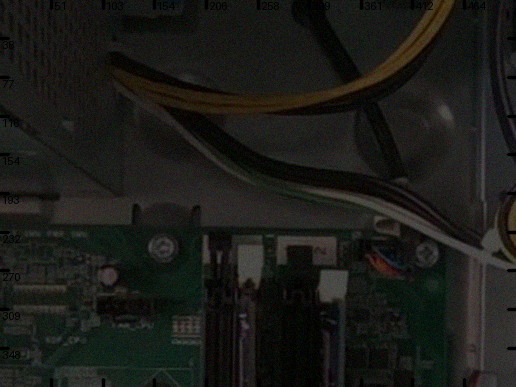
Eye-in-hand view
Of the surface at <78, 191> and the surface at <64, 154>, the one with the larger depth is the surface at <78, 191>.
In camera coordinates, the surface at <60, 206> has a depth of 19.3cm.
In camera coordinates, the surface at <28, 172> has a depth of 14.7cm.
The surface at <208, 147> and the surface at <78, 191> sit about 3.7cm from each other.
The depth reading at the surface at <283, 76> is 20.6cm.
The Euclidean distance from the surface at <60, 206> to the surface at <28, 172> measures 4.7cm.
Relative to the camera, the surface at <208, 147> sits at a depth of 18.5cm.
